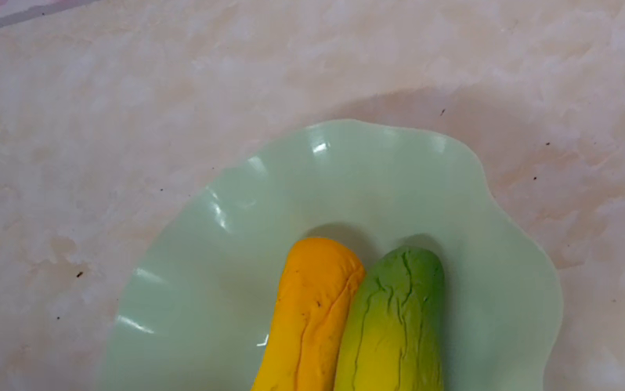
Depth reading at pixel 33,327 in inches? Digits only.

16.8

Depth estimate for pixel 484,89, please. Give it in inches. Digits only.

12.4

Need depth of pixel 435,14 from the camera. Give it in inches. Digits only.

14.1

